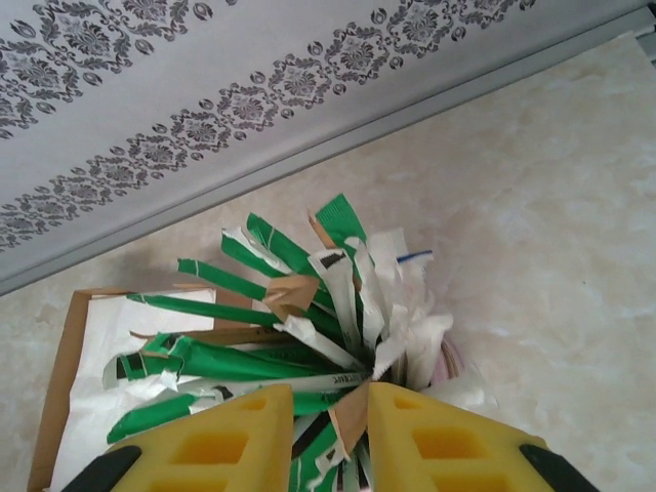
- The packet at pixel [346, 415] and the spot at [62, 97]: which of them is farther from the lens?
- The spot at [62, 97].
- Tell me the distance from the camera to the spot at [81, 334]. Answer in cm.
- 45.7 cm.
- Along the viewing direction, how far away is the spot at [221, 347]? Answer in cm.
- The spot at [221, 347] sits about 17.6 cm away.
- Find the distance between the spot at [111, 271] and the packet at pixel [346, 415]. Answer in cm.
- Somewhere around 48.9 cm.
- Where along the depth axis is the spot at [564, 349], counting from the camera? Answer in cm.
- Somewhere near 29.9 cm.
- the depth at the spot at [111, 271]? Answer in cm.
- Around 52.5 cm.
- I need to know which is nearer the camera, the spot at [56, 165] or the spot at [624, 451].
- That would be the spot at [624, 451].
